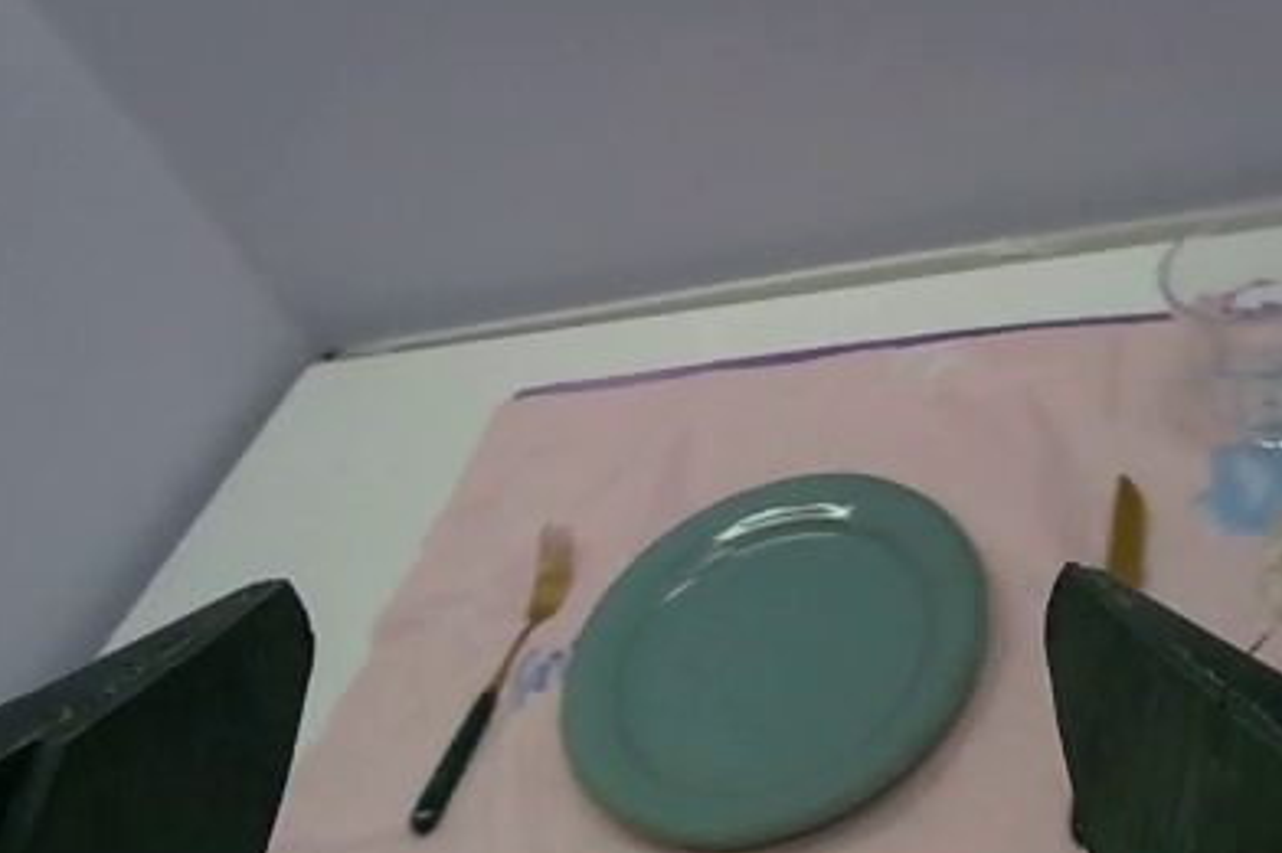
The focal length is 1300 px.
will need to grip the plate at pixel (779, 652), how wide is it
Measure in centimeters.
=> 21.5
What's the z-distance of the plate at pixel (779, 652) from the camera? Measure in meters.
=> 0.625
